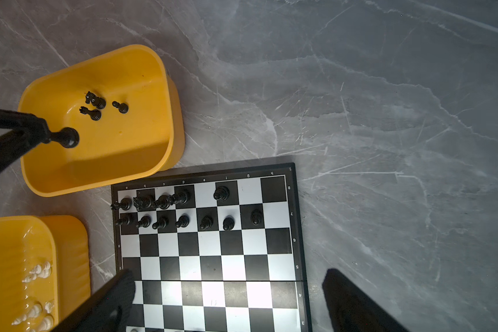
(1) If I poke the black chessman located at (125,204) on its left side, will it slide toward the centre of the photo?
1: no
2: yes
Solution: 2
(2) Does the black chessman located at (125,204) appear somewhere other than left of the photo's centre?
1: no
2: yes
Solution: 1
